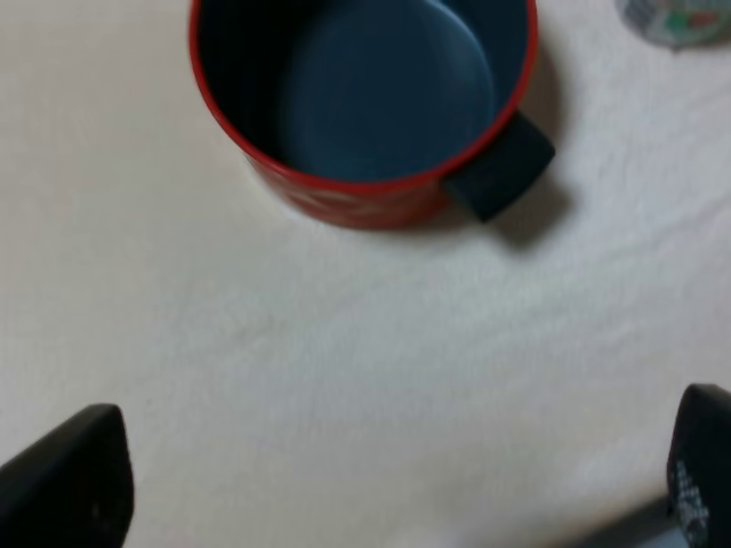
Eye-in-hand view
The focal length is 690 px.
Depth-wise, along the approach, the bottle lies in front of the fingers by 9.9in.
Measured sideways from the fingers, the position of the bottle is 5.7in right.
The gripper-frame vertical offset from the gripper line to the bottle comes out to 2.2in up.
